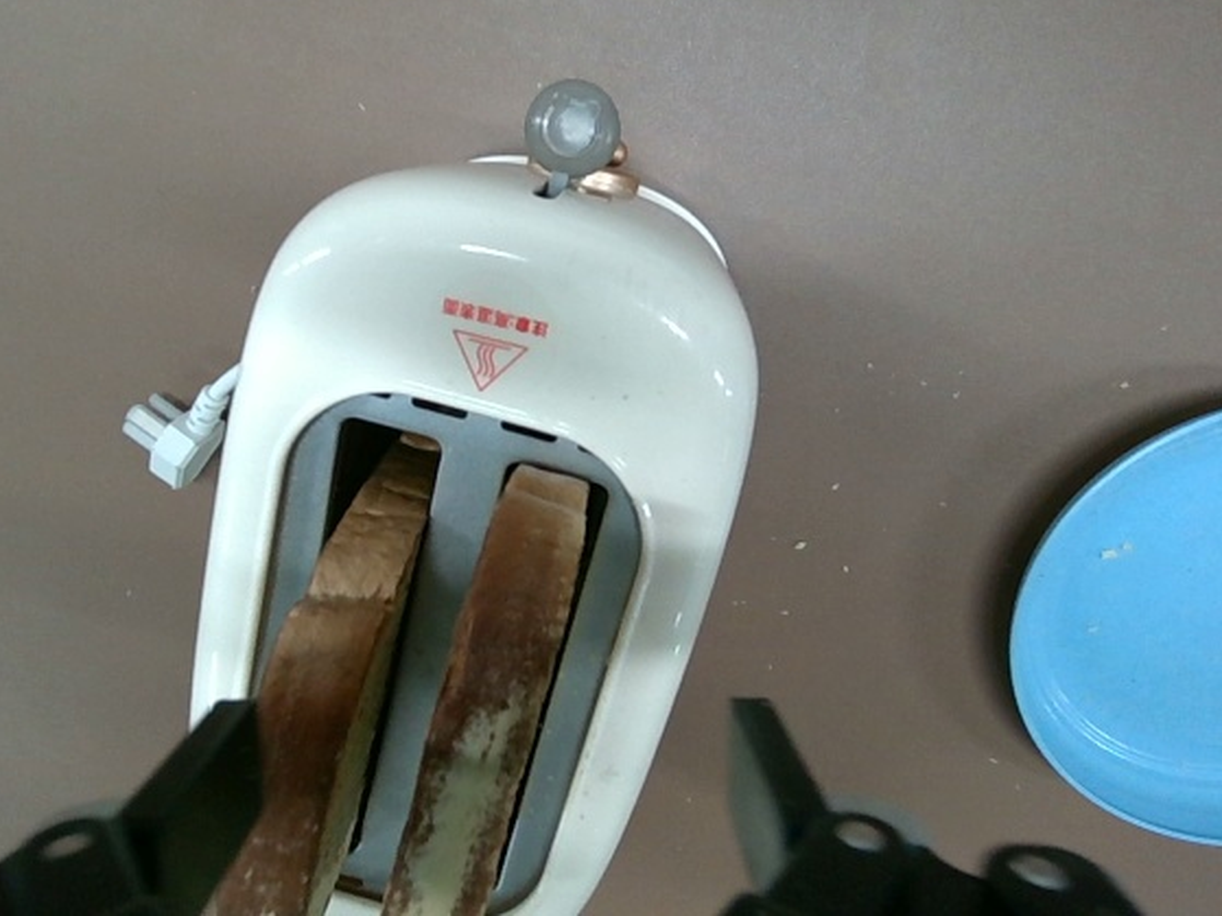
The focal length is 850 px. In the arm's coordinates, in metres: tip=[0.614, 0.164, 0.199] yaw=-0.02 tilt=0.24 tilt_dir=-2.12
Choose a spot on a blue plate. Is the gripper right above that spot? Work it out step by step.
Blue plate: at (1126, 615)
Where the gripper would land: (496, 721)
Gap right in the image ~ 0.227 m
Gap up in the image ~ -0.086 m (as if seen from straight overhead; perspective puts the point's pixel above the landing spot)
Image right, in the arm's axes = (cos(yaw), sin(yaw)) = (cos(-0.02), sin(-0.02)) = (1.000, -0.020)
Image up, in the arm's axes = (-sin(yaw), cos(yaw)) = (0.020, 1.000)
Move = gap right * image right + gap up * image up = 0.227 * (1.000, -0.020) + (-0.086) * (0.020, 1.000) = (0.225, -0.091) m
New position = tip + move = (0.614, 0.164) + (0.225, -0.091) = (0.839, 0.073) m
Distance to move = sqrt(0.225**2 + (-0.091)**2) = 0.243 m
Lined up (within 0.02 m)? 0.243 >= 0.02, so no
